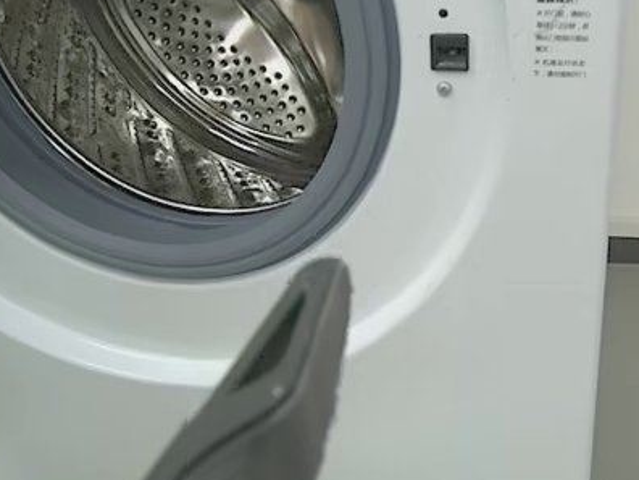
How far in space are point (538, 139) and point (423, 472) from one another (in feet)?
0.947

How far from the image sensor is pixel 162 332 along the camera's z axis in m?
0.627

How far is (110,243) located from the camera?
1.996 ft

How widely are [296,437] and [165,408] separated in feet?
1.885

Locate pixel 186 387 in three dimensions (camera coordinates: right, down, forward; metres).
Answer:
(-0.096, 0.108, 0.624)

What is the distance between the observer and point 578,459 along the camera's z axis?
556mm

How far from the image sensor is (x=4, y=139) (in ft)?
2.057

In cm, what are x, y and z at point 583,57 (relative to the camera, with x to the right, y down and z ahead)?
(14.1, -10.0, 41.5)

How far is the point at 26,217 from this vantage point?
2.029 ft

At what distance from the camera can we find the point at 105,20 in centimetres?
91.8

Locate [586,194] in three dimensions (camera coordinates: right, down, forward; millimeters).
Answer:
(155, -27, 453)

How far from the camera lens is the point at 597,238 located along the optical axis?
1.526ft

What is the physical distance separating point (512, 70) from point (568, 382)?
222mm

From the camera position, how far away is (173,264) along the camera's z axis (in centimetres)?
59.4

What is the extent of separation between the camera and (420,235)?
0.522 meters

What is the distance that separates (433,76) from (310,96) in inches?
17.92
